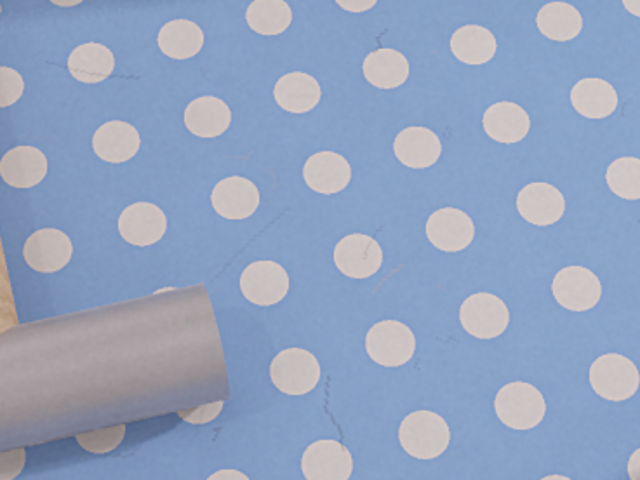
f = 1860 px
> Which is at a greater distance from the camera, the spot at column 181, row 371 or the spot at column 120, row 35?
The spot at column 120, row 35.
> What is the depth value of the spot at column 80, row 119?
~0.458m.
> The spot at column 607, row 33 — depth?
~0.474m.
